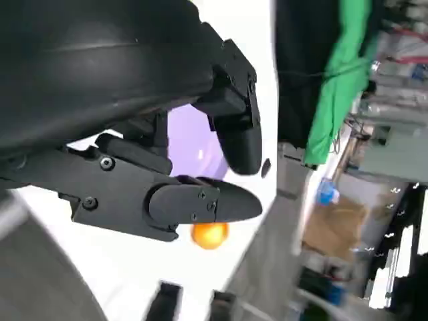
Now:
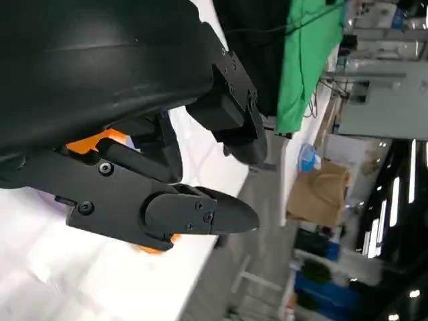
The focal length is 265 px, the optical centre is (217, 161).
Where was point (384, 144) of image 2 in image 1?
[397, 190]
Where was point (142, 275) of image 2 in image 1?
[189, 270]
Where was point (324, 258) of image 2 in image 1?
[329, 302]
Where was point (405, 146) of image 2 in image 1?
[417, 196]
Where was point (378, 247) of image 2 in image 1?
[388, 298]
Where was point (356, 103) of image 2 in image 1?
[377, 146]
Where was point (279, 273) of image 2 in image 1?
[280, 312]
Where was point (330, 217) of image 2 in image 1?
[344, 251]
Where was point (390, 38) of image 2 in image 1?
[408, 87]
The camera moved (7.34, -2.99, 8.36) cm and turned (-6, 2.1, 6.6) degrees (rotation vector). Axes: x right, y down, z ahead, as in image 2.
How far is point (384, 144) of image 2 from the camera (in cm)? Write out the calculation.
In image 1: (397, 190)
Lens distortion: small
Corrected for the turn = (397, 190) rotated by (6, -2.1, -6.6) degrees = (383, 142)
Shift in y = 142 - 144 = -2 px, too small to triangulate
Estimated depth ≈ 555.5 cm
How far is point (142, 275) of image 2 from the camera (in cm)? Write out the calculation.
In image 1: (189, 270)
Lens distortion: small
Corrected for the turn = (189, 270) rotated by (6, -2.1, -6.6) degrees = (191, 242)
Shift in x = 191 - 142 = 49 px
Pixels from centre = 191 - 217 = -26 px
Depth = (focal length × move right - pixels from centre × move ahead) / shift = (265 × 7.34 - (-26) × 8.36) / 49 = (1945.1 - (-217.36)) / 49 = 2162.46 / 49 = 44.1 cm
